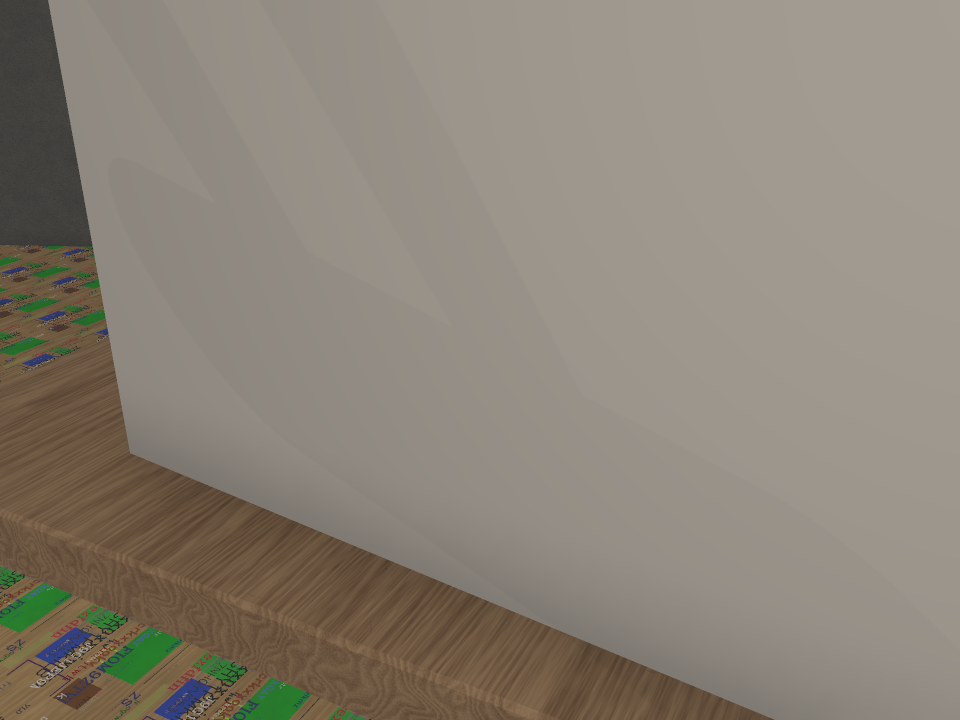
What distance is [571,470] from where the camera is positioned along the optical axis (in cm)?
26.7

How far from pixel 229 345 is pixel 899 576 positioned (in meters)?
0.234

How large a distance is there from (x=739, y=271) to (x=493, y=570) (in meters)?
0.135

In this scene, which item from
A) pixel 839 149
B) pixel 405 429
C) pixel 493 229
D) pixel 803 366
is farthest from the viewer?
pixel 405 429

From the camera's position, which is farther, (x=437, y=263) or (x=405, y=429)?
(x=405, y=429)

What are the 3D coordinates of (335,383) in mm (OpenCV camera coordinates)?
(-50, 8, 310)

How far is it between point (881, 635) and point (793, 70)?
0.464ft

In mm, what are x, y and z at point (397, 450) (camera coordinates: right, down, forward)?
(-28, 31, 304)

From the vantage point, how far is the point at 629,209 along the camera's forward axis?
0.228 metres

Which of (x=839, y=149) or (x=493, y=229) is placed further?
(x=493, y=229)

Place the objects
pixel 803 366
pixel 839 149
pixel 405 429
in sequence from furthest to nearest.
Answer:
pixel 405 429, pixel 803 366, pixel 839 149

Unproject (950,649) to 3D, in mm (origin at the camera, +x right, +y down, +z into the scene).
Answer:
(115, 71, 221)

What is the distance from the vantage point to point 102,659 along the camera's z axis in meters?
1.319

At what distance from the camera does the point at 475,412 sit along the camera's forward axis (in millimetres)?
279

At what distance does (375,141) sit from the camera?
0.265 metres

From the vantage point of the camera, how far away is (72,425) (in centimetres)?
42.3

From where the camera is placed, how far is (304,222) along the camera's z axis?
29.2 cm

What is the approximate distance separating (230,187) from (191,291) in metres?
0.051

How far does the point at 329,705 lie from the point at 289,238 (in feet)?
3.537

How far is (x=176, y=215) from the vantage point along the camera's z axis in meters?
0.326

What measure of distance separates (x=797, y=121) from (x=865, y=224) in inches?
1.07

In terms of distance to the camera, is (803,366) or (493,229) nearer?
(803,366)

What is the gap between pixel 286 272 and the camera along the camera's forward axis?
0.999 feet
